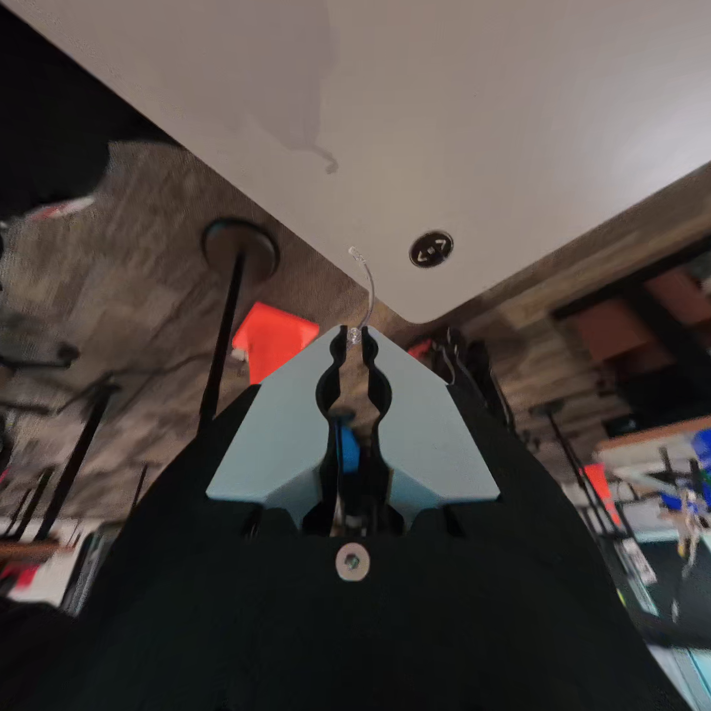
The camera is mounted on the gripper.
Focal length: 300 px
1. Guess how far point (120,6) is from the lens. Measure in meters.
Roughly 0.127 meters
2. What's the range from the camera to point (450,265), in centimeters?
Roughly 25.3 centimeters
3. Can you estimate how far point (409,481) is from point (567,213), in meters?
Roughly 0.250 meters
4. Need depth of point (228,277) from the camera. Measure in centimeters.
Roughly 105.1 centimeters
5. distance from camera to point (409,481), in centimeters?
Roughly 6.7 centimeters
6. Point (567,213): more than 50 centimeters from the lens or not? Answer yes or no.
No
